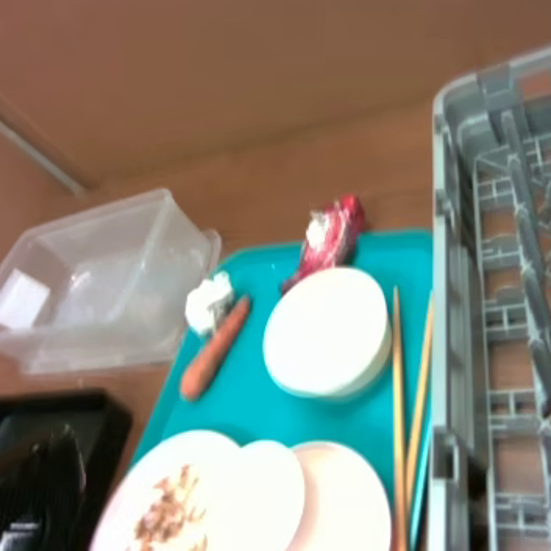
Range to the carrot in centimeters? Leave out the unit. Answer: 51.7
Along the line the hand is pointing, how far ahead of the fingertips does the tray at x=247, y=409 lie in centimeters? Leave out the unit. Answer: 31.5
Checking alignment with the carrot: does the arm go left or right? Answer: left
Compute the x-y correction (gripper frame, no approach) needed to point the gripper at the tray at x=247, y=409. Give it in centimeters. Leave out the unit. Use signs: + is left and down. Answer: (7.2, 25.6)
